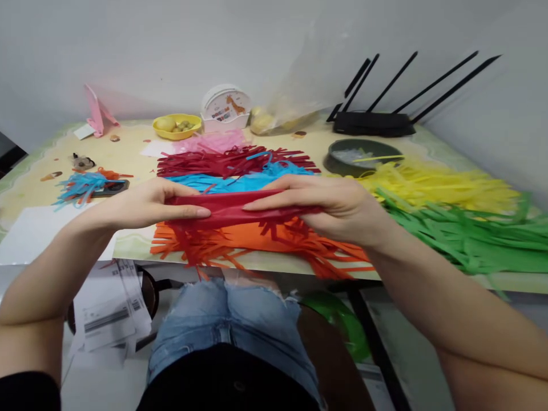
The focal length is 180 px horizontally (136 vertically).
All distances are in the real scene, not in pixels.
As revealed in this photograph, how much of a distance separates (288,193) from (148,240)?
34.2cm

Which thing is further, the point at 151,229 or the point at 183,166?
the point at 183,166

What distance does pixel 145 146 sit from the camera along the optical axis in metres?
0.560

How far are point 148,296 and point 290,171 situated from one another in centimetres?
67.2

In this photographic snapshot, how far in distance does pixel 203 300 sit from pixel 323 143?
2.477 ft

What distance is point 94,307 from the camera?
0.397 m

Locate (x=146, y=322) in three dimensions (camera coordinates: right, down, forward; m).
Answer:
(-0.349, 0.477, 0.445)

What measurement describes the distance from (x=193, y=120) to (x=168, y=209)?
0.698 metres

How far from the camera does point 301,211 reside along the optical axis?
196 millimetres

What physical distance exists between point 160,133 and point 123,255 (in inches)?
23.21

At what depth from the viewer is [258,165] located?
1.953 ft

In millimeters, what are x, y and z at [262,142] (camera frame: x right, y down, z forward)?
(-38, -293, 696)

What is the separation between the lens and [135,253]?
12.43 inches

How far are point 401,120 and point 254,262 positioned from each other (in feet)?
2.670

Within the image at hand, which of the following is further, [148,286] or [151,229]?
[148,286]

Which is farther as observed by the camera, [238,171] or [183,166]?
[238,171]

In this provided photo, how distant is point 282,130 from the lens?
731 mm

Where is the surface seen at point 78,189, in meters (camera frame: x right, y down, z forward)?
(-0.503, -0.061, 0.333)

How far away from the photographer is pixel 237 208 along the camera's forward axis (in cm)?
19.8

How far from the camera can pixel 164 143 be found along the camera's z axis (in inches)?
22.42

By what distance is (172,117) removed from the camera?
0.598 m
